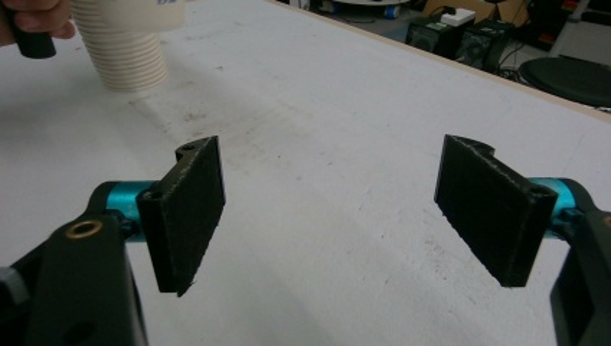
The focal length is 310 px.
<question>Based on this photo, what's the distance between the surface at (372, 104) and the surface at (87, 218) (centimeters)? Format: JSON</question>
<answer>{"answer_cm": 30.9}</answer>
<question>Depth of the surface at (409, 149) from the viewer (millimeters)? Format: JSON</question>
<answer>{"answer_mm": 284}</answer>
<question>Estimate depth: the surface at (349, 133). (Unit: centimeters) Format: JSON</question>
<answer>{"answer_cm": 29.9}</answer>
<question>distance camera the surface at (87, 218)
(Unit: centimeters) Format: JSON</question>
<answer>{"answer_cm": 7.0}</answer>
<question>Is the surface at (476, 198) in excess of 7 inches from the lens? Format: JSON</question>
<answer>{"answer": false}</answer>
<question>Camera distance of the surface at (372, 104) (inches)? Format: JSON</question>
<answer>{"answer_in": 13.4}</answer>
